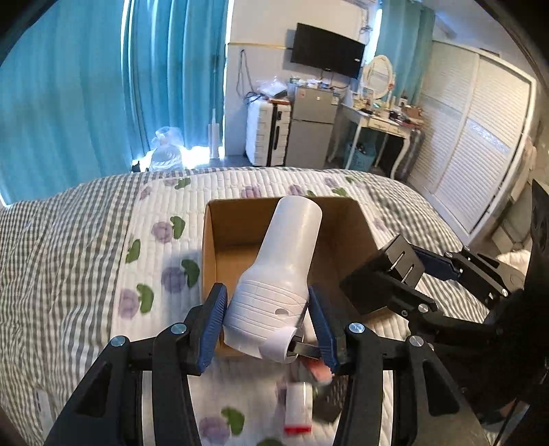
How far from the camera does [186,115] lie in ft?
5.33

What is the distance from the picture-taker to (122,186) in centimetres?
38.2

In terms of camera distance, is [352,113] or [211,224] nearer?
[211,224]

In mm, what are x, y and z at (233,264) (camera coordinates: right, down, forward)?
(-54, 46, 329)

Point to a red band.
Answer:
(298,429)

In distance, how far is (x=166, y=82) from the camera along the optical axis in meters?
1.36

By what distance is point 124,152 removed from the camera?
141.7 cm

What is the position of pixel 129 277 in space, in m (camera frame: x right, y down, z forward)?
(-0.206, 0.063, 0.263)

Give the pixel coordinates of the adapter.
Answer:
[388, 274]

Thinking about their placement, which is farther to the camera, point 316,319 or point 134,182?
point 134,182

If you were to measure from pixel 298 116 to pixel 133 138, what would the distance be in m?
1.51

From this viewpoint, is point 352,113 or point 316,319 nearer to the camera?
point 316,319

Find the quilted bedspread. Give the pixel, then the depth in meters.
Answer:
(103, 240), 0.286 meters

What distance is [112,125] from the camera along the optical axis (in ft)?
3.66

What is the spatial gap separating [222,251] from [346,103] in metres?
2.00

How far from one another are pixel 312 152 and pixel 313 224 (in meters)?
1.84

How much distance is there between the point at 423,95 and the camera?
5.004 ft

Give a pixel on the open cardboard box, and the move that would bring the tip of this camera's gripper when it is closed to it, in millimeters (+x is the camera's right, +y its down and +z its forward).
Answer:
(347,220), offset (127, -59, 189)

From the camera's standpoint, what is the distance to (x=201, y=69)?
136.0 cm

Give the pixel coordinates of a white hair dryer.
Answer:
(278, 271)

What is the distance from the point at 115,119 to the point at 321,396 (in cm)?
193.2

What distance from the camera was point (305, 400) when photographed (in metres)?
0.20
